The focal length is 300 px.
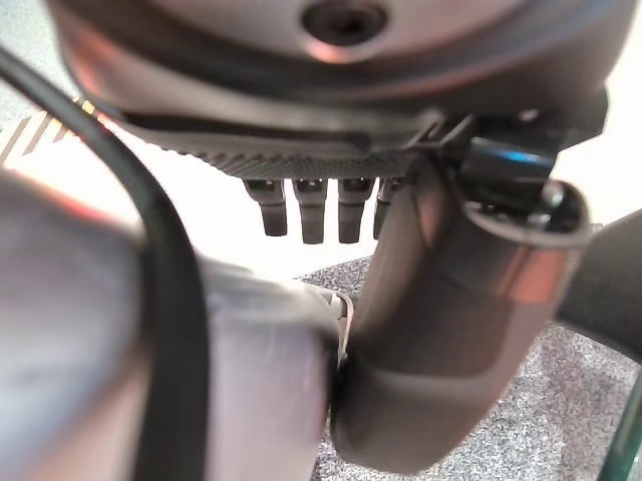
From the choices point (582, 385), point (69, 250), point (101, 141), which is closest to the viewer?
point (69, 250)

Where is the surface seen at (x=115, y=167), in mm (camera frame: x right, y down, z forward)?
(-49, -19, 68)

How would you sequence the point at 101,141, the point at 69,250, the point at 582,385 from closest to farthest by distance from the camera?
1. the point at 69,250
2. the point at 101,141
3. the point at 582,385

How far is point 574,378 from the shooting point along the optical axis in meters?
0.483

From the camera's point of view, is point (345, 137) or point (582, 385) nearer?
point (345, 137)

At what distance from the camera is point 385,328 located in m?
0.074

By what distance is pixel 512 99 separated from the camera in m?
0.054

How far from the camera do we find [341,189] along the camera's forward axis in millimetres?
139

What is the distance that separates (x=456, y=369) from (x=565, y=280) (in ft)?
0.093

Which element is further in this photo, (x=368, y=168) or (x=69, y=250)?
(x=368, y=168)

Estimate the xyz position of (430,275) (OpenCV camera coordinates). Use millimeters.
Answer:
(20, 4, 62)

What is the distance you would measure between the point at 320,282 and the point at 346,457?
1.369 ft

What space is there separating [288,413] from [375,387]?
0.075 feet

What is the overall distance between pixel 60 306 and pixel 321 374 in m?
0.059

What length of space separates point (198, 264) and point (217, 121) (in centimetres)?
2.9

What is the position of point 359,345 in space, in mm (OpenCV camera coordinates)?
(7, 25, 83)

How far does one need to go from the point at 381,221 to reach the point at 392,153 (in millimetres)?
98

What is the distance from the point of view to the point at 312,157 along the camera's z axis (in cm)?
7.5

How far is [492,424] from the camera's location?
47.5 cm

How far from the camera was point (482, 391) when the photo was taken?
0.071m

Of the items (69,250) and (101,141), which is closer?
(69,250)

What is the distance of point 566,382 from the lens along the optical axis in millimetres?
481

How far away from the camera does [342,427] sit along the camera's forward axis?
0.094 metres
